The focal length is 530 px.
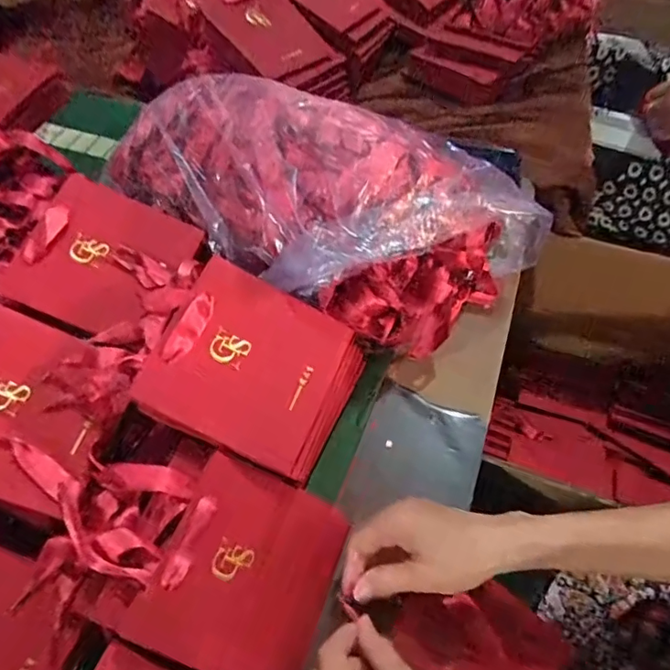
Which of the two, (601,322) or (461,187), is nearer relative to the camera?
(461,187)

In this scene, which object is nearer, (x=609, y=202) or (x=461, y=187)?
(x=461, y=187)

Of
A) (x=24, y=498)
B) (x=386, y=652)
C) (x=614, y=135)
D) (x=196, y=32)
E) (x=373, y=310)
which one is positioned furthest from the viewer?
(x=614, y=135)

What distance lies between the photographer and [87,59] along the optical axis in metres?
0.888

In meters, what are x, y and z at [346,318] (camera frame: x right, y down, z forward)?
(0.010, -0.015, 0.482)

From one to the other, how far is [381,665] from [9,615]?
26.4cm

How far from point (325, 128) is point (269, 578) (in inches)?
15.66

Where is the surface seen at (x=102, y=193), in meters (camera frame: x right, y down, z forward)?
(-0.230, -0.139, 0.520)

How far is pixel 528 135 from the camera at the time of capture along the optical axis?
0.686 m

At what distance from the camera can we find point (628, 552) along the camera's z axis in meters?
0.352

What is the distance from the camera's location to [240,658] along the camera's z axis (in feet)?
1.232

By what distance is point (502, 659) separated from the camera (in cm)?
39.9

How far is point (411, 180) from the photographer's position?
49.0 centimetres

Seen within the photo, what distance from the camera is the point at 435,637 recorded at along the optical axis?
402 mm

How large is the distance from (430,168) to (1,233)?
44.0cm

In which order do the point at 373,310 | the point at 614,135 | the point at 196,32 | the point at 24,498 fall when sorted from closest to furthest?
the point at 24,498 → the point at 373,310 → the point at 196,32 → the point at 614,135

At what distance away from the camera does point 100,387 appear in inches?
15.81

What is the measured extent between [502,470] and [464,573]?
222mm

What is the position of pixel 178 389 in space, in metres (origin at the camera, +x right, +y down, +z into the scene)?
(-0.121, 0.042, 0.409)

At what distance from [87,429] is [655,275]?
2.402 ft

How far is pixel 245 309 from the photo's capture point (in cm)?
44.5

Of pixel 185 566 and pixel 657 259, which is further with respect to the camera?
pixel 657 259

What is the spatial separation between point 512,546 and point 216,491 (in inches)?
8.56
